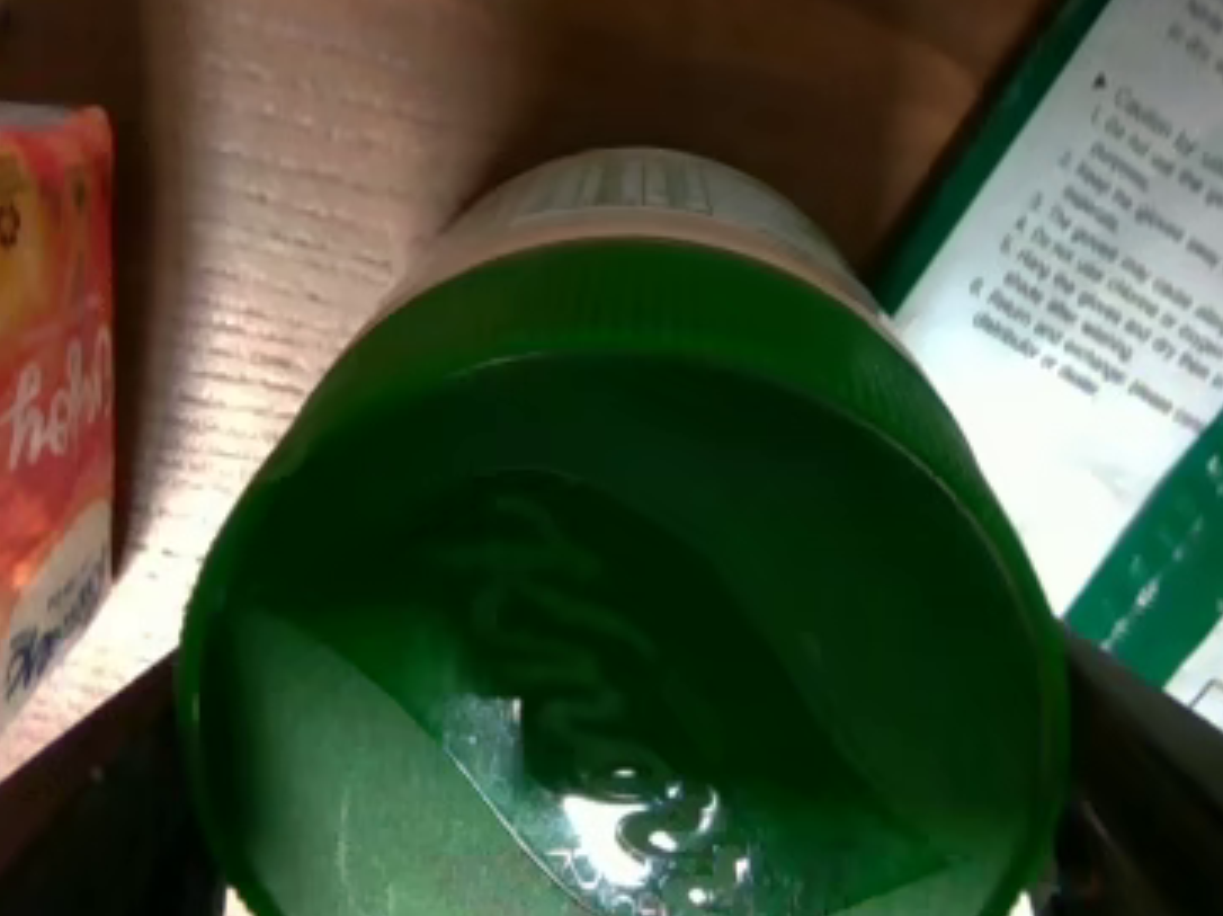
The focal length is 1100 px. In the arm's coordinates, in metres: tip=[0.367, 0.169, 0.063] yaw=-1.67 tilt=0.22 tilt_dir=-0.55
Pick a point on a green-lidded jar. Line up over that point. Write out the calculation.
Green-lidded jar: at (623, 654)
Where the gripper would land: (591, 725)
Error right in the image ~ 0.001 m
Error up in the image ~ 0.015 m
Image right, in the arm's axes = (cos(yaw), sin(yaw)) = (cos(-1.67), sin(-1.67)) = (-0.099, -0.995)
Image up, in the arm's axes = (-sin(yaw), cos(yaw)) = (0.995, -0.099)
Move = error right * image right + error up * image up = 0.001 * (-0.099, -0.995) + 0.015 * (0.995, -0.099) = (0.015, -0.002) m
New position = tip + move = (0.367, 0.169) + (0.015, -0.002) = (0.382, 0.167) m
Length of the move = sqrt(0.015**2 + (-0.002)**2) = 0.015 m
Lined up before moving (within 0.02 m)? 0.015 < 0.02, so yes
